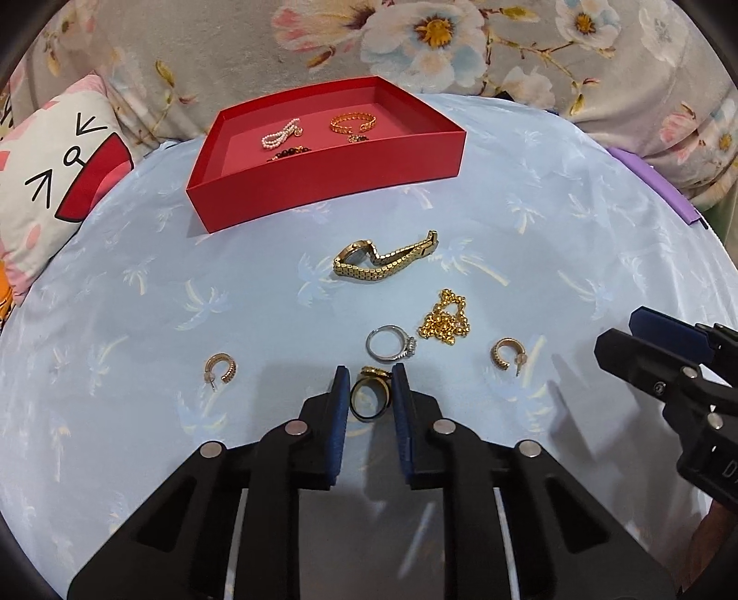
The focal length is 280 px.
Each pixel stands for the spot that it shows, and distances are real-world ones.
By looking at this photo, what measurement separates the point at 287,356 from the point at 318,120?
1.123ft

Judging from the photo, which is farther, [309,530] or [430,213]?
[430,213]

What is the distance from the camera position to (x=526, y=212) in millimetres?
214

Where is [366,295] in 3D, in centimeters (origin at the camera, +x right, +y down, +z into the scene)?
(-0.1, -0.2, 16.2)

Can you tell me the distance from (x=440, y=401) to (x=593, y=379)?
0.305 feet

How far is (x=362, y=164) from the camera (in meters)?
0.21

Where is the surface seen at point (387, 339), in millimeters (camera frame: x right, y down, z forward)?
(9, 20, 143)

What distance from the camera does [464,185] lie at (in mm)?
239

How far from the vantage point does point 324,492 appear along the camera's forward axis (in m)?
0.10

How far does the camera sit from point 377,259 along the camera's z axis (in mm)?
168

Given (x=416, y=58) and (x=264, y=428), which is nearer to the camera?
(x=264, y=428)

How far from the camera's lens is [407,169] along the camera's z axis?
22.7cm

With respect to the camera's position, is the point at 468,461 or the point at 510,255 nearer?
the point at 468,461

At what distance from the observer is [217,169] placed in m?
0.26

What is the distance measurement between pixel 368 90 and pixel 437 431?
1.473 ft

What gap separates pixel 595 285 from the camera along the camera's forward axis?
16.0cm

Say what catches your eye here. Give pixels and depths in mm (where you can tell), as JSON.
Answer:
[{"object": "pearl bracelet", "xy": [281, 134]}, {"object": "gold bead chain", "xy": [445, 320]}, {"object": "red tray", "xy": [322, 184], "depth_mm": 215}, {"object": "gold watch", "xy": [382, 260], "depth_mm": 170}, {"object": "floral blanket", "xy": [415, 41]}, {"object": "cartoon cushion", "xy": [50, 184]}]

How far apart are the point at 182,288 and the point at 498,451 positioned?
8.16 inches
